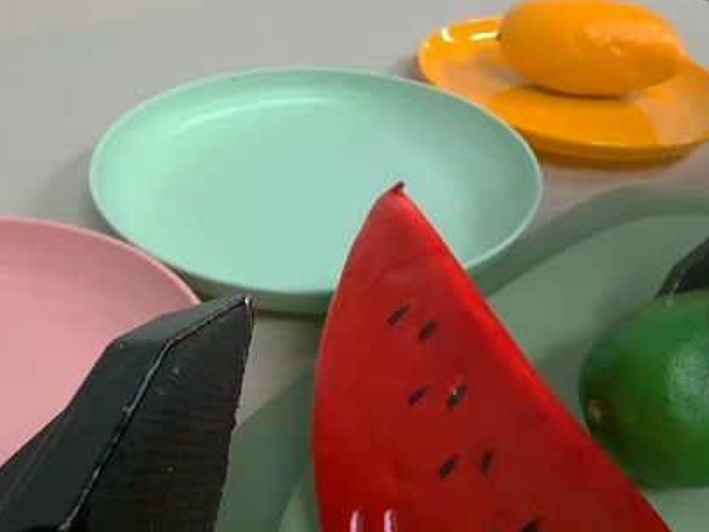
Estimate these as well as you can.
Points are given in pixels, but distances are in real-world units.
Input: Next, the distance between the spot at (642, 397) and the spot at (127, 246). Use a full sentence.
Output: Taking depth into account, the spot at (642, 397) and the spot at (127, 246) are 17.7 centimeters apart.
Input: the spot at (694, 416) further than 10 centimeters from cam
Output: Yes
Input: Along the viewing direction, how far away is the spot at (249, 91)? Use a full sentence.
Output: The spot at (249, 91) lies at roughly 38.4 centimeters from the camera.
